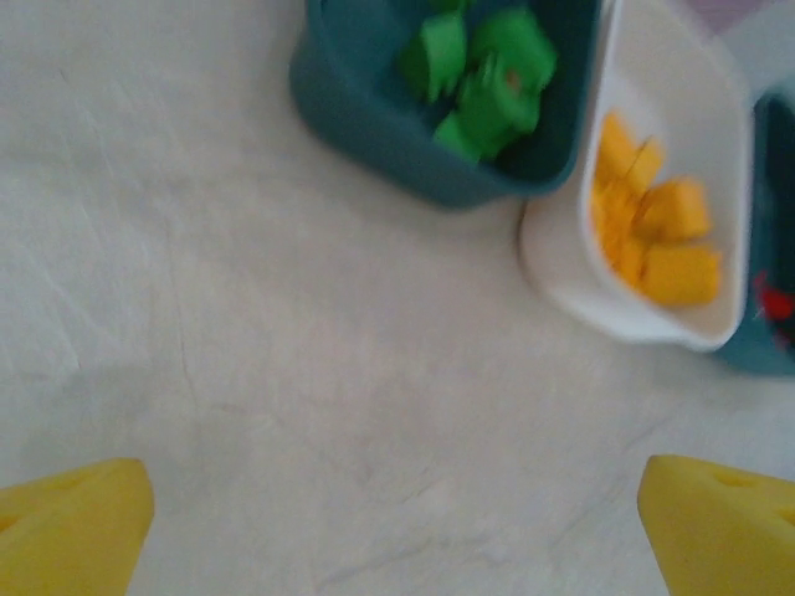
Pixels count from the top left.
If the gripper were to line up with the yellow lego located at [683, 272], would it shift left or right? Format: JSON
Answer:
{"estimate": "right"}
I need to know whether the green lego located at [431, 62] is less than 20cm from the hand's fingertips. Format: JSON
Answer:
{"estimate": false}
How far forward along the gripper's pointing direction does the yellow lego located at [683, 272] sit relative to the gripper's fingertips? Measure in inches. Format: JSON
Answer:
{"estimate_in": 9.5}
